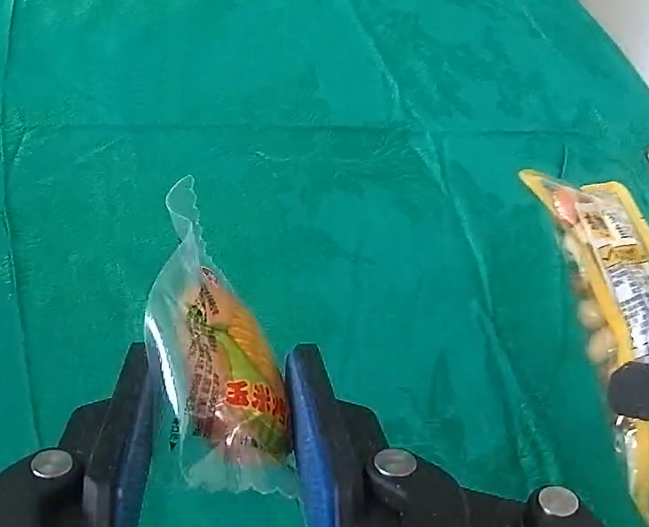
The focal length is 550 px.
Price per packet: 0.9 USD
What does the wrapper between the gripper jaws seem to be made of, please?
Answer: Clear plastic film
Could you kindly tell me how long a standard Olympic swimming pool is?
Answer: A standard Olympic swimming pool is 50 metres long.
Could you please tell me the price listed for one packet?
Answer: The listed price is 0.9 USD per packet.
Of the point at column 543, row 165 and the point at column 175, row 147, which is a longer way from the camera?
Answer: point at column 543, row 165
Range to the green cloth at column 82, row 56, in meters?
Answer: 0.256
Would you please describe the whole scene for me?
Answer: A clear plastic packet with a corn picture and red lettering sits between two black gripper jaws with blue inner faces. Another package with yellow edges lies at the right side of the view. Both are on a wrinkled green surface, with a small pale area visible in the top right corner.
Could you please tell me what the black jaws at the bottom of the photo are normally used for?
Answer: Gripping and holding objects
